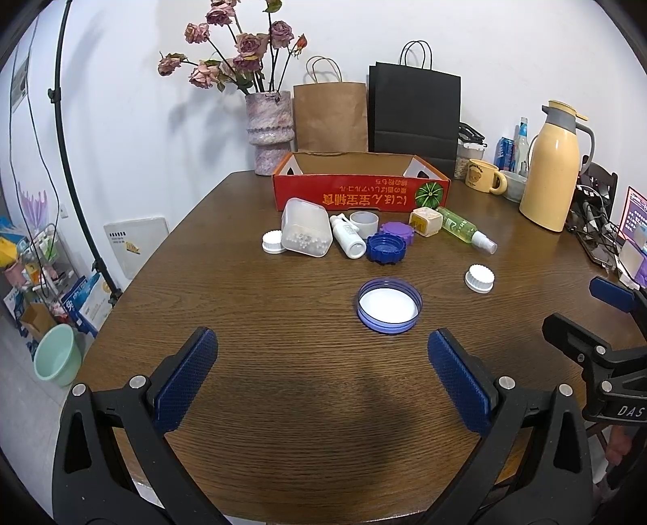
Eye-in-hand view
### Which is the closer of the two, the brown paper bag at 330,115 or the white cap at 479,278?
white cap

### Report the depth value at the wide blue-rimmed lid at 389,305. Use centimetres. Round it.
25

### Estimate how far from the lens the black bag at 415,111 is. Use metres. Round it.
0.55

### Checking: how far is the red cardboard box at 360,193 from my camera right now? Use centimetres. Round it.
43

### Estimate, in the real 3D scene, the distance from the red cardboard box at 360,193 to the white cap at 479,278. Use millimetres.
249

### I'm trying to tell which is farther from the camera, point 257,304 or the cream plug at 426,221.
cream plug at 426,221

